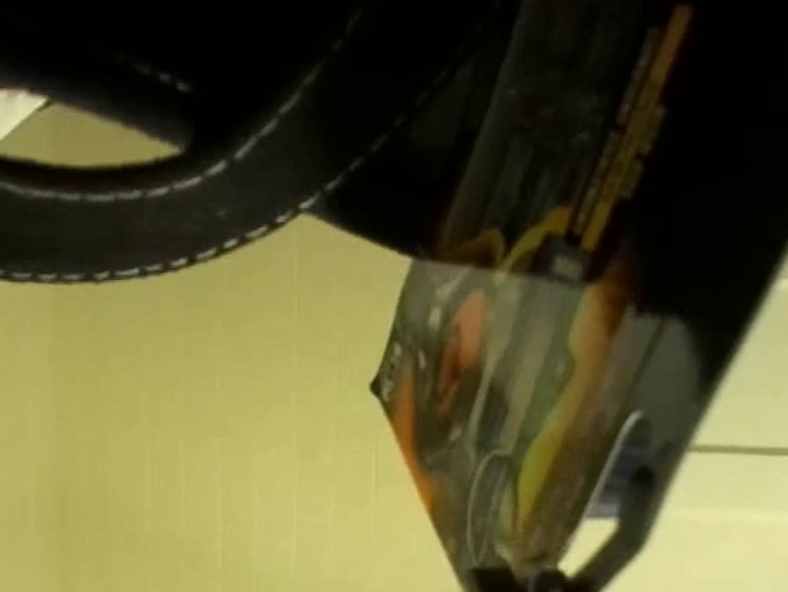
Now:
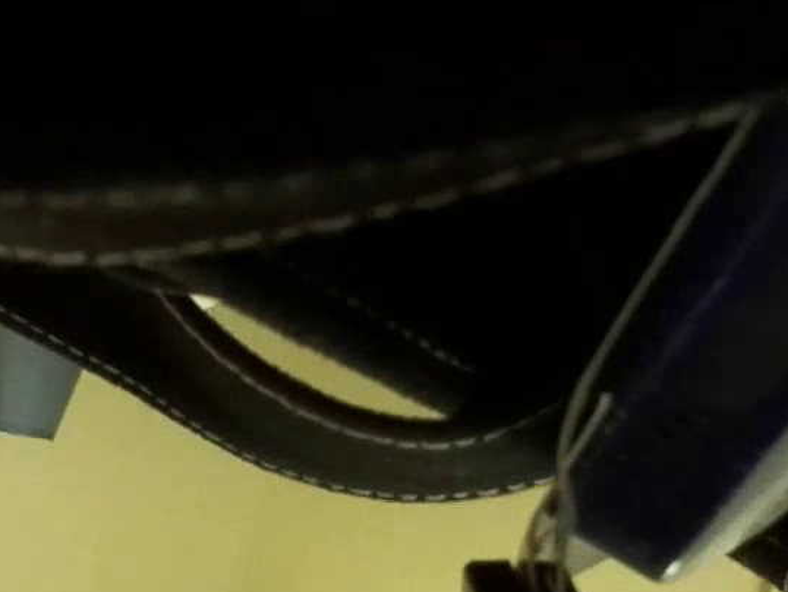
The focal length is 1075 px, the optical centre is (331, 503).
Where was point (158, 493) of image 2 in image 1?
out of view
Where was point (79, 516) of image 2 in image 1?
out of view
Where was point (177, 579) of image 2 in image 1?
out of view
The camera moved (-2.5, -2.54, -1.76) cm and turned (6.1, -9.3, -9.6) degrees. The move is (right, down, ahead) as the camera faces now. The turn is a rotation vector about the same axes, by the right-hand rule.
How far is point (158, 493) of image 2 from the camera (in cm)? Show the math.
In image 1: out of view, so can't triangulate
Estimated depth ≈ 187.7 cm
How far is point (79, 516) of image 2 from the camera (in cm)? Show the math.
In image 1: out of view, so can't triangulate
Estimated depth ≈ 176.0 cm
